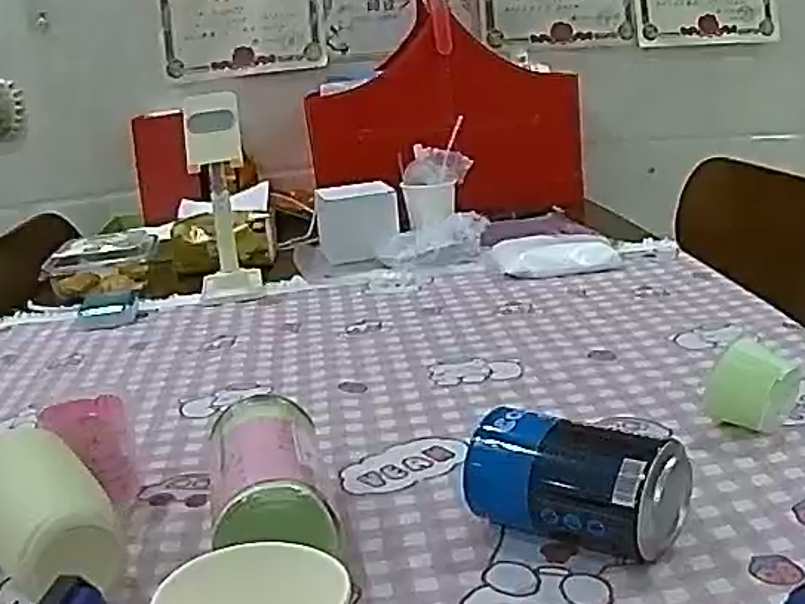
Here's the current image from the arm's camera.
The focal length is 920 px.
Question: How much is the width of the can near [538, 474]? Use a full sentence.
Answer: The real width of the can near [538, 474] is roughly 2.3 inches.

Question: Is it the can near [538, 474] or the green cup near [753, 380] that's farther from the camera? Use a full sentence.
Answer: Between the can near [538, 474] and the green cup near [753, 380], the greater distance from the camera belongs to the green cup.

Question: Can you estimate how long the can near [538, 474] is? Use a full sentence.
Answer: Judging from the image, the can near [538, 474] is about 4.8 inches long.

